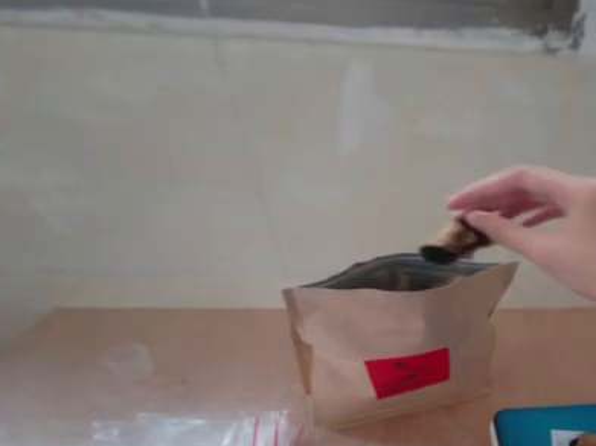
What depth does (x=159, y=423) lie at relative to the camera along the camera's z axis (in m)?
0.405

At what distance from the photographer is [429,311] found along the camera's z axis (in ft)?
1.063

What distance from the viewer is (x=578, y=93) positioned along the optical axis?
453 millimetres

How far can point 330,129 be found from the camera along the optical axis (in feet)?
1.738

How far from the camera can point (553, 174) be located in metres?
0.225

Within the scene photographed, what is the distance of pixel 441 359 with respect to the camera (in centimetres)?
35.5

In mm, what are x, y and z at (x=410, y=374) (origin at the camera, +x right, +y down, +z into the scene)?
(80, 155, 365)

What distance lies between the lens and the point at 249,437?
0.387m

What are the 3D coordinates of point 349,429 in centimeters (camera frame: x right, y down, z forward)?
(3.5, 24.8, 42.3)

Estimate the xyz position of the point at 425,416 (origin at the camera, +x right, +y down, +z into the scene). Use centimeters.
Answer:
(10.8, 23.9, 42.0)

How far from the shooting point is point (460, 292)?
327 millimetres

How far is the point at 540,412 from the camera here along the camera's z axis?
0.364m
